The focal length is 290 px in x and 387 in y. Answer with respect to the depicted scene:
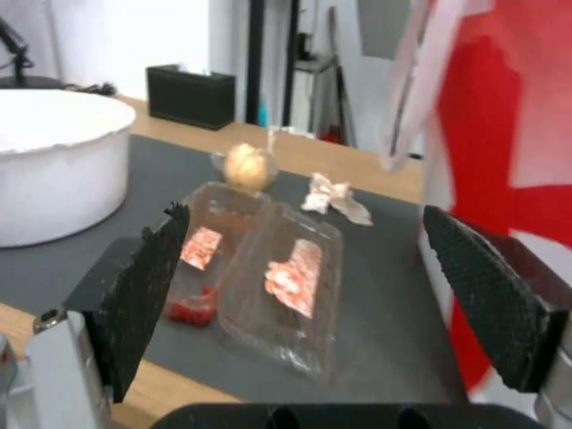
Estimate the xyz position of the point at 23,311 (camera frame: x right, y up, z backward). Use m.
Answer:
(-0.238, -0.067, -0.260)

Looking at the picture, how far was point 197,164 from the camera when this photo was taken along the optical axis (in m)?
0.56

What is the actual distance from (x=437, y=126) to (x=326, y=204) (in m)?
0.25

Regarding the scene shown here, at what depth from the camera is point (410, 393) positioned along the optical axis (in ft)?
0.80

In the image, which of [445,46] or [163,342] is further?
[163,342]

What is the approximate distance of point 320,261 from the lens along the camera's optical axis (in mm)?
364

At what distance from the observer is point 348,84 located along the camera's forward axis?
286.3 centimetres

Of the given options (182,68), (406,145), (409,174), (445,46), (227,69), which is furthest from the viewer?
(227,69)

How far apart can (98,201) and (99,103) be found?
162mm

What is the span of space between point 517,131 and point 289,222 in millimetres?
286

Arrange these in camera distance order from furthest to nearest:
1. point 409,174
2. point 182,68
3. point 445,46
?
point 182,68, point 409,174, point 445,46

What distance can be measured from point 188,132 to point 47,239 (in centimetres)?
42.2

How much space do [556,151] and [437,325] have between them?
18.3 centimetres

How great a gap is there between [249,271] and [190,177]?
0.24 m

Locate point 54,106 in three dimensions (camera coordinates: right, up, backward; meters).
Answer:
(-0.355, 0.122, -0.440)

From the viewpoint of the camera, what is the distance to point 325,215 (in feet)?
1.52

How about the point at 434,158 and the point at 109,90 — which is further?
the point at 109,90

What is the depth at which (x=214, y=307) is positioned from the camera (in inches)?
10.56

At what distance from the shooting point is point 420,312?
318mm

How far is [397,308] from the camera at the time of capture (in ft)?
1.05

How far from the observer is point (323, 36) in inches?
101.66

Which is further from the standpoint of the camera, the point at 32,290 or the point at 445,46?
the point at 32,290

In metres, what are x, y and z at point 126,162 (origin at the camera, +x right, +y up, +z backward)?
(-0.219, 0.052, -0.394)
